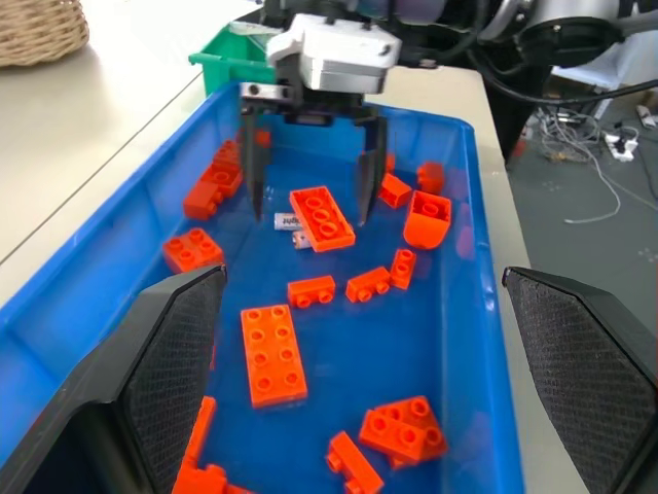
How wide is the orange brick @ (278,380), so I know how far to open the claw?
A: 2.9cm
B: 1.7cm
A
Which is closer to the camera if you compare the orange brick @ (278,380) and the green bin @ (227,62)?
A: the orange brick
B: the green bin
A
How far away does the battery @ (286,221) sit from the point where this was shot?
A: 147.5cm
B: 67.4cm
C: 14.0cm
D: 30.8cm
D
